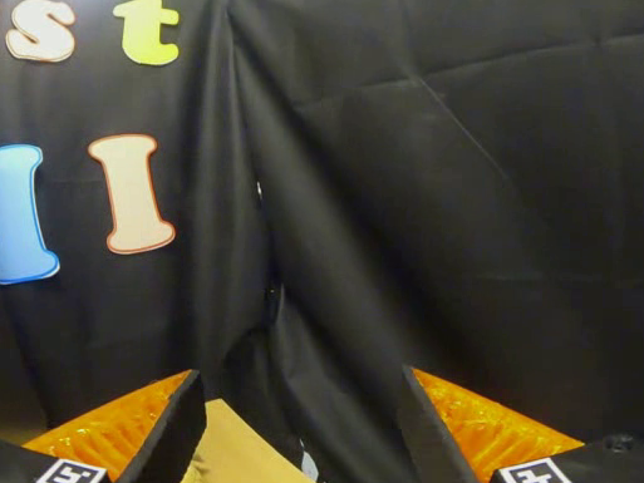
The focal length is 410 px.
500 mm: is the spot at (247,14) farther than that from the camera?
yes

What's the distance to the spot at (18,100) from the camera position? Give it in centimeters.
Around 63.7 cm.

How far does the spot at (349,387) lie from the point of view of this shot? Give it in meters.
About 0.901 m.

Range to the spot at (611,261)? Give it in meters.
It's roughly 0.451 m from the lens.

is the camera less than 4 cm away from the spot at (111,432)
no

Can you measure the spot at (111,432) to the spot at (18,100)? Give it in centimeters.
The distance is about 89.7 cm.

